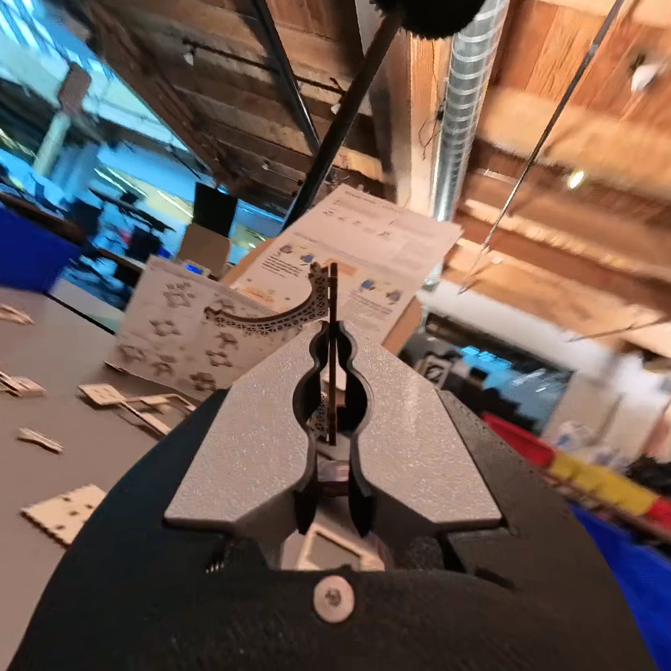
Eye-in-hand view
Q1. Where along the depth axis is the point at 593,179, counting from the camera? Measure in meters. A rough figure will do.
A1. Maybe 3.7 m.

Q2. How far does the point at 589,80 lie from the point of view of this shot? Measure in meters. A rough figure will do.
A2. I'd estimate 2.8 m.

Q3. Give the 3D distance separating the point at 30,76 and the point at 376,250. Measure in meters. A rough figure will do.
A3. I'd say 6.5 m.

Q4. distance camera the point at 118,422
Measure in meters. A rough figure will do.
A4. Around 0.3 m.

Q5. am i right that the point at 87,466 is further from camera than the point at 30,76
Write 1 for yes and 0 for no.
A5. 0

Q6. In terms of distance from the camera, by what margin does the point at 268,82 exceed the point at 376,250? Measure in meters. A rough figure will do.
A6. The point at 268,82 is farther by 4.0 m.

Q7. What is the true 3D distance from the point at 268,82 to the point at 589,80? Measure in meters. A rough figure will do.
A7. ~3.6 m

